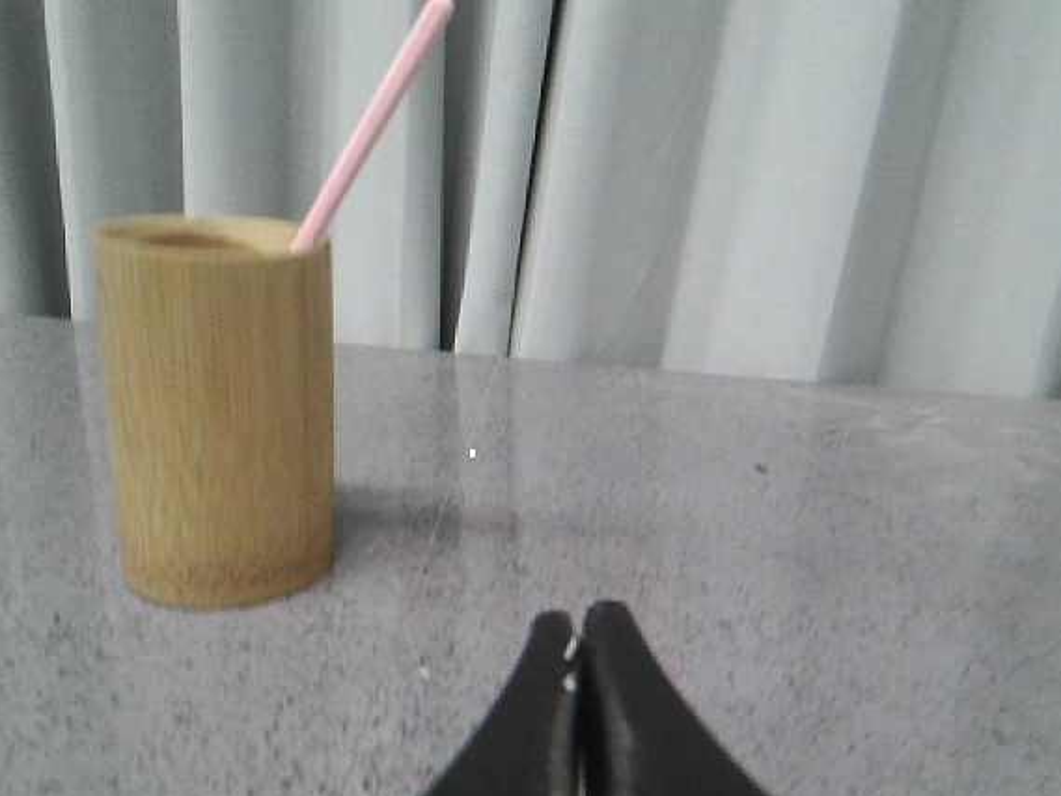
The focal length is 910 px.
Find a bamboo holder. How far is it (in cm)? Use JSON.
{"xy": [215, 315], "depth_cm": 29.9}
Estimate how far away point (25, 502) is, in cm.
40.5
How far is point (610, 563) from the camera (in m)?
0.392
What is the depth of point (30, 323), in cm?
68.6
